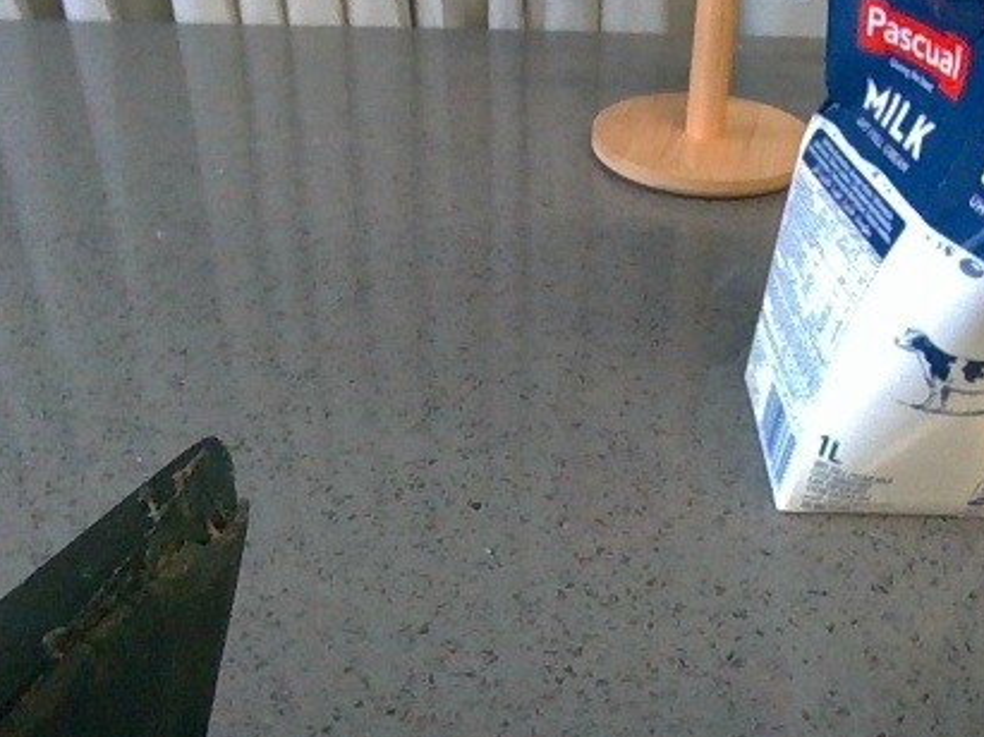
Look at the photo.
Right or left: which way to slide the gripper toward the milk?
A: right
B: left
A: right
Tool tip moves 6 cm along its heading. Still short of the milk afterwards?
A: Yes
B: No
A: Yes
